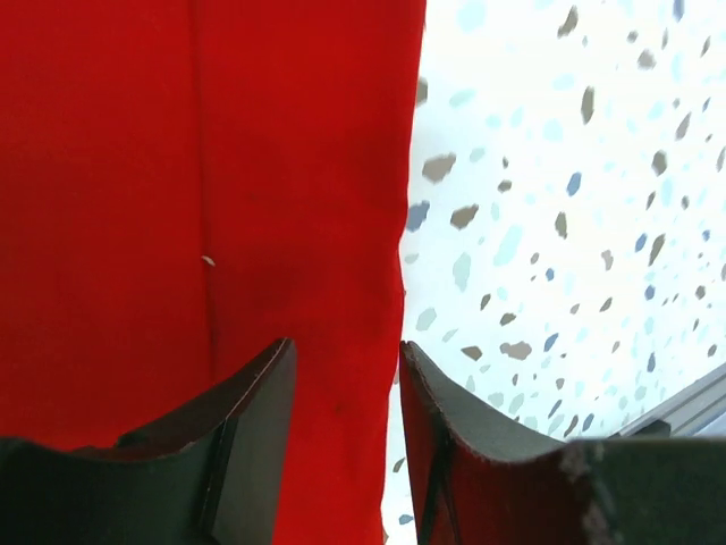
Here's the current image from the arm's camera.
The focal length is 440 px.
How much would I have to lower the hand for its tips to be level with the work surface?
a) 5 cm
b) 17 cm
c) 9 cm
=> a
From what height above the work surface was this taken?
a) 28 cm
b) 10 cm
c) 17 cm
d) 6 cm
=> c
